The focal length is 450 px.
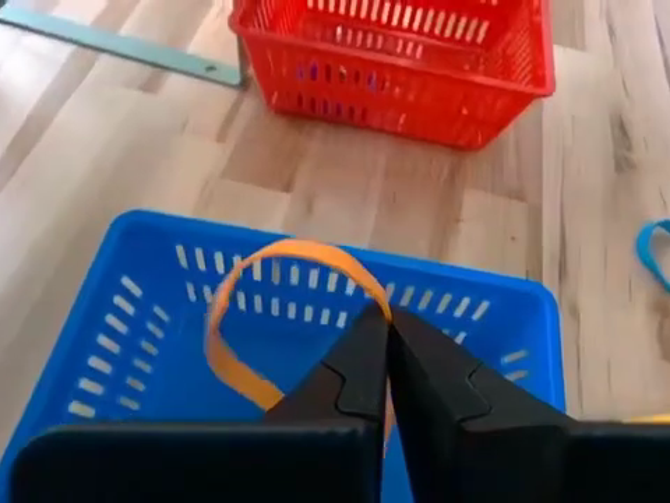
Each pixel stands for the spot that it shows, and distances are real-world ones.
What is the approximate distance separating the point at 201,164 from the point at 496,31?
197mm

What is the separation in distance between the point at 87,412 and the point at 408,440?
11.1cm

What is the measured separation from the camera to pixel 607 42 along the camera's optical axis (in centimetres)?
31.9

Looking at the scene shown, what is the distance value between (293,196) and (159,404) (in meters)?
0.12

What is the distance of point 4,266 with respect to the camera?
20.2 cm

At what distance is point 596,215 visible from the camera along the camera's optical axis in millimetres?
244

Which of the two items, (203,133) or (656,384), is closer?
(656,384)

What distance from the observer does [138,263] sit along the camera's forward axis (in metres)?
0.16

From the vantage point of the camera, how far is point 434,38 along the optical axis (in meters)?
0.29

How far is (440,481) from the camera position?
6.6 cm

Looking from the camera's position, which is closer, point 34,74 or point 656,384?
point 656,384

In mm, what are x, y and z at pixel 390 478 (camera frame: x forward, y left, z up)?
(174, -22, -88)

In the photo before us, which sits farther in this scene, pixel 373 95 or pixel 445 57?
pixel 445 57

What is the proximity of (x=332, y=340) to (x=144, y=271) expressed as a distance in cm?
8.0

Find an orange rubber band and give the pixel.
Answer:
(292,266)

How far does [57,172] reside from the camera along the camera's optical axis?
228 millimetres

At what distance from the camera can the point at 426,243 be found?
0.23m

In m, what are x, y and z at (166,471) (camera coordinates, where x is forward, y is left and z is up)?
(0.036, 0.013, -0.017)
